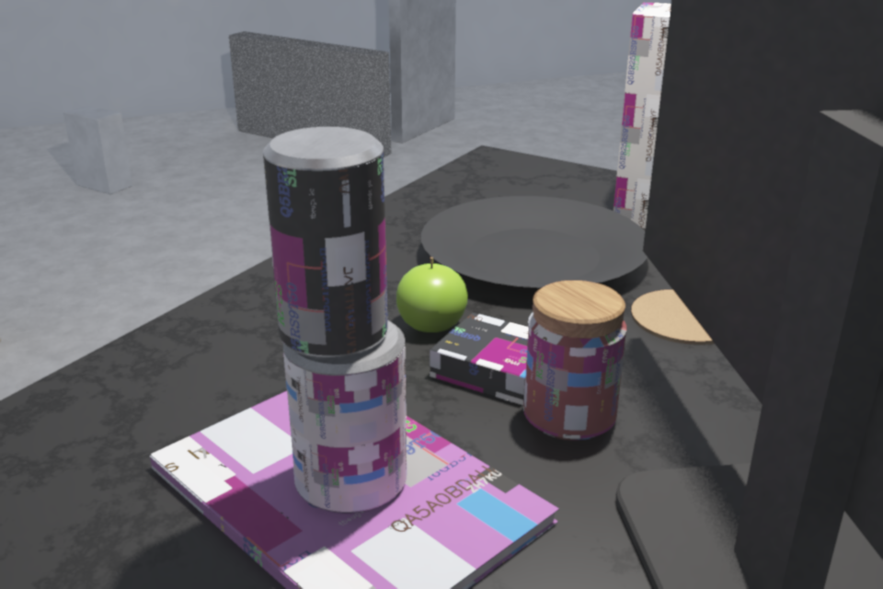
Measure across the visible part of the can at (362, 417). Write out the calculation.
Real size ~ 7.1 cm
Endpoints: (289, 424), (405, 414)
Size in pixels = sqrt((405 - 289)**2 + (424 - 414)**2) = 116 px
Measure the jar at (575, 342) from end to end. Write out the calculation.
Real size ~ 11.4 cm
Endpoints: (571, 439), (579, 281)
Size in pixels = sqrt((579 - 571)**2 + (439 - 281)**2) = 158 px
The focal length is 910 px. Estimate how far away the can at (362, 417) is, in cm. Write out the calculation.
Depth = focal length * real size / size in pixels = 910 * 7.1 / 116 = 55.7 cm
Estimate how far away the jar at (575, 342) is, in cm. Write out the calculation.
Depth = focal length * real size / size in pixels = 910 * 11.4 / 158 = 65.7 cm
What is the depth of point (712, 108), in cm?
61.2
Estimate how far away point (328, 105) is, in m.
3.391
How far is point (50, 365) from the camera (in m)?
2.079
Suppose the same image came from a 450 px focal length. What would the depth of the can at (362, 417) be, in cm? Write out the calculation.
Depth = focal length * real size / size in pixels = 450 * 7.1 / 116 = 27.5 cm
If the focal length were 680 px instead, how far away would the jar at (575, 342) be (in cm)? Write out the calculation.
Depth = focal length * real size / size in pixels = 680 * 11.4 / 158 = 49.1 cm
